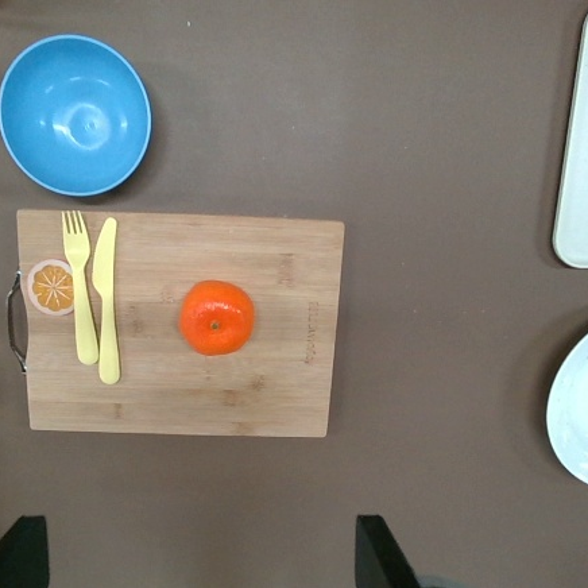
Query: Does the orange at x=219, y=313 have a width larger than 14 cm?
Result: no
Query: For this image, determine the depth of the orange at x=219, y=313.
Result: Roughly 49.2 cm.
